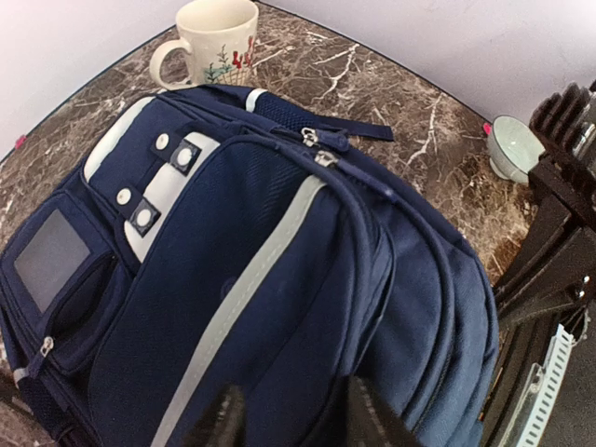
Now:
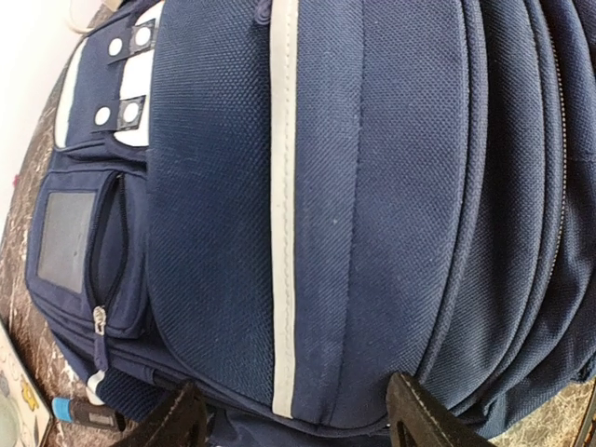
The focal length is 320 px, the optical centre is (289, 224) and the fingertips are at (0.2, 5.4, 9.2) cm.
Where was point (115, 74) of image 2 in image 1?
[150, 166]
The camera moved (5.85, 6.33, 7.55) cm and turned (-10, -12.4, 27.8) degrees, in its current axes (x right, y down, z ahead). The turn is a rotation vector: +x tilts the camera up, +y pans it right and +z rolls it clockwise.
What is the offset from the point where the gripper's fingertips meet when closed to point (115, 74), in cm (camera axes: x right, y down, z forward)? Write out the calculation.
Same point in image 1: (150, 166)
Lens distortion: too large to triangulate
Estimated depth ≈ 20.7 cm
Right of the camera ≈ -13.8 cm
Down from the camera ≈ -11.8 cm
From the fingertips = (right, down, depth) − fingertips = (-13.8, -11.8, 20.7) − (0.2, 5.4, 9.2) = (-14.0, -17.2, 11.5) cm
Between the fingers? no
